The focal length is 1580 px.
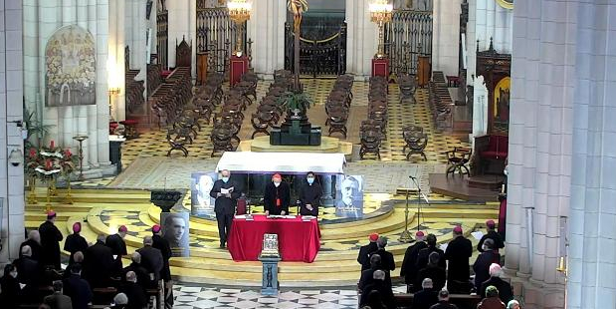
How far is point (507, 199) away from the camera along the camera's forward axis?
23152 mm

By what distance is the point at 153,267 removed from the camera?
22.4m

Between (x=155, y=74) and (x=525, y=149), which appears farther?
(x=155, y=74)

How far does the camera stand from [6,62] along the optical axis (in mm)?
22426

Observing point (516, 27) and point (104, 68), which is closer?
point (516, 27)

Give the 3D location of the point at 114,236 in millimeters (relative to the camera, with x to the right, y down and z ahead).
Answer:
(-2857, 1215, 23289)

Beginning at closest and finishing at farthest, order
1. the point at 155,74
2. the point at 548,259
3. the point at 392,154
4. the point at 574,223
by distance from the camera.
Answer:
the point at 574,223 < the point at 548,259 < the point at 392,154 < the point at 155,74

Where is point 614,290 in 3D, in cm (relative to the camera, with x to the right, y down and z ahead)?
(354, 157, 1830)

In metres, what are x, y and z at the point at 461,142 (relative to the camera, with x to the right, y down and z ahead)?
(3.72, -0.30, 38.39)

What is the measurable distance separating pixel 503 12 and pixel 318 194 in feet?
28.7

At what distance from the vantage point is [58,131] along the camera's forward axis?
32035 mm

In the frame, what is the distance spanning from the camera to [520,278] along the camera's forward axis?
73.2 ft

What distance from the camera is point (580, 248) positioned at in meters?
18.5

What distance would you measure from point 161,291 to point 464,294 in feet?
14.3

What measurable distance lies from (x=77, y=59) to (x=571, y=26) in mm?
13230

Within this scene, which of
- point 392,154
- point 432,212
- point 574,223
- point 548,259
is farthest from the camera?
point 392,154

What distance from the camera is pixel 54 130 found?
105 ft

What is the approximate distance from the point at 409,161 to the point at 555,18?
13990mm

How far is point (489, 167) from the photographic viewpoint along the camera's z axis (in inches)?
1261

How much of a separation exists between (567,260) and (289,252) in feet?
24.8

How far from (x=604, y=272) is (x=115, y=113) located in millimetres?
20531

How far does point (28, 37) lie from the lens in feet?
103

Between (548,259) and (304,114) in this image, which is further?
(304,114)
